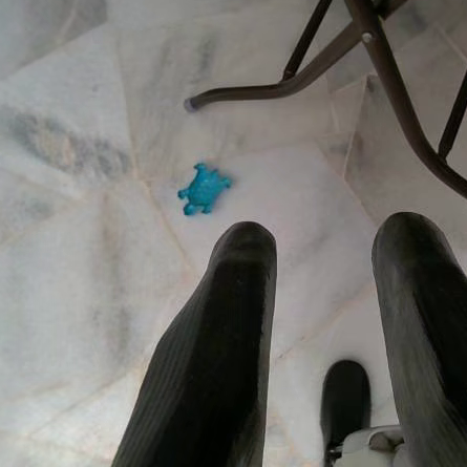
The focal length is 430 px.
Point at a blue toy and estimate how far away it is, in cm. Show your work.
Pixel: (203, 188)
Edges: (185, 214), (217, 169)
Size in pixels = √((217 − 185)² + (214 − 169)²) = 55 px
Real size ≈ 9.4 cm
Distance = focal length × real size / size in pixels = 430 × 9.4 / 55 = 73.5 cm
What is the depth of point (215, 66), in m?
0.811
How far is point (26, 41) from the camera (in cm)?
86.3
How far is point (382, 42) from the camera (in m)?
0.415
